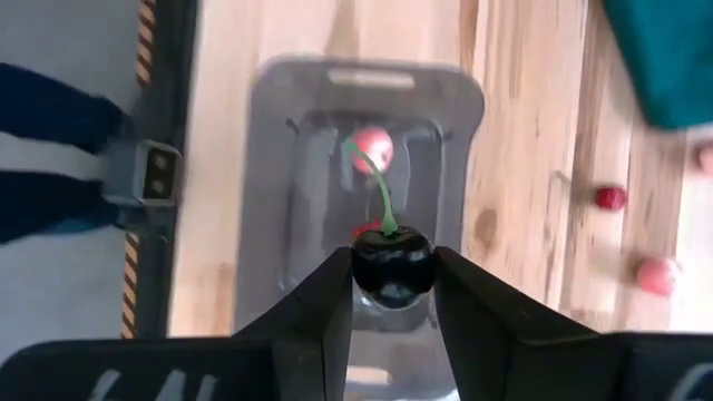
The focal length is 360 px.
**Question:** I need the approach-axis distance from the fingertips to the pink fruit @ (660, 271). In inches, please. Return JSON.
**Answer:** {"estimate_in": 5.5}

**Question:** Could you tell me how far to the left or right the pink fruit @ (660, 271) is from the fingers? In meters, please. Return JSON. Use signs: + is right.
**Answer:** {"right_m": 0.215}

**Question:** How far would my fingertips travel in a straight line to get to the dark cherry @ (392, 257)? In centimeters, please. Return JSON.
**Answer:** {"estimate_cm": 1.2}

